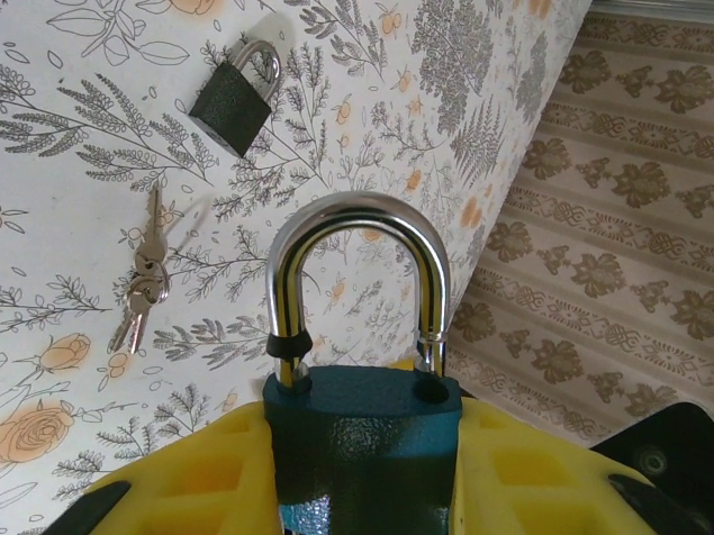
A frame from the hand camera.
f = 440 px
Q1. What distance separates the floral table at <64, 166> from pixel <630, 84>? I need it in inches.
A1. 29.1

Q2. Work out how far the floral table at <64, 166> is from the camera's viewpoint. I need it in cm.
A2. 15.7

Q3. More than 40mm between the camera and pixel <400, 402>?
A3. Yes

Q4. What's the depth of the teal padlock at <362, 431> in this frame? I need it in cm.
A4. 7.4

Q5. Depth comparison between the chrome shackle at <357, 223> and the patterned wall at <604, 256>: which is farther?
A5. patterned wall

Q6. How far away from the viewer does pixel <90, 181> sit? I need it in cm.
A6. 16.6

